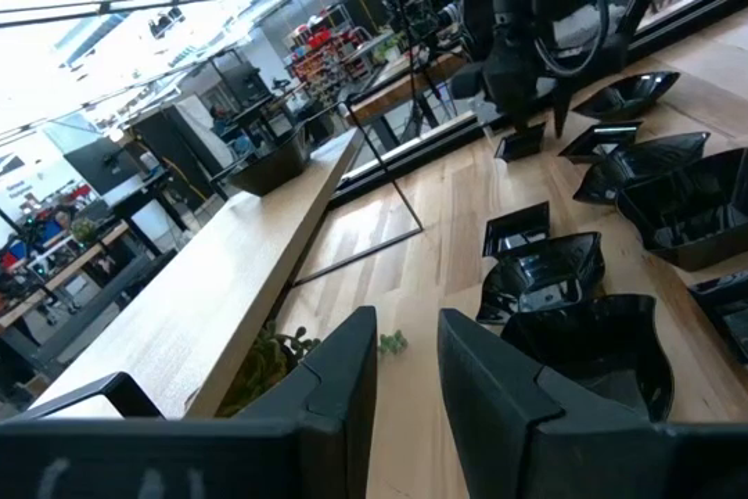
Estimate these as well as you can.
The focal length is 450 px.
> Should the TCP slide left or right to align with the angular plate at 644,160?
right
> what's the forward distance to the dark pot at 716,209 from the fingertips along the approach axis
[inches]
8.9
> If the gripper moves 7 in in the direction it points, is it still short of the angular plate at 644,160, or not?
yes
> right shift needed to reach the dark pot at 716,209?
yes
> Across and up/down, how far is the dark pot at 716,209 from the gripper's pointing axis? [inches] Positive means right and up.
[9.6, -1.1]
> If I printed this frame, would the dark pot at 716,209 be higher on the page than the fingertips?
yes
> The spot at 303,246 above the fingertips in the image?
yes
